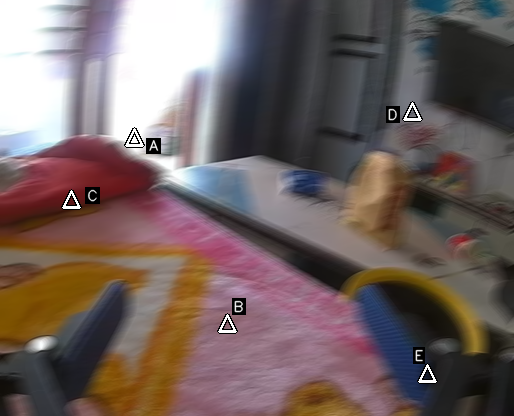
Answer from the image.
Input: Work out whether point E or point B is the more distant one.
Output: Point B
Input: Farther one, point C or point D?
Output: Point D
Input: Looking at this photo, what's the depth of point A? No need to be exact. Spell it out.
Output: Two thousand six hundred sixty-three millimetres
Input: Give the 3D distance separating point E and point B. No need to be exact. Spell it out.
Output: Two hundred thirty-two millimetres
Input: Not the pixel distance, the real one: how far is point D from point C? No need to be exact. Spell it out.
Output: Two thousand three hundred fifty-one millimetres
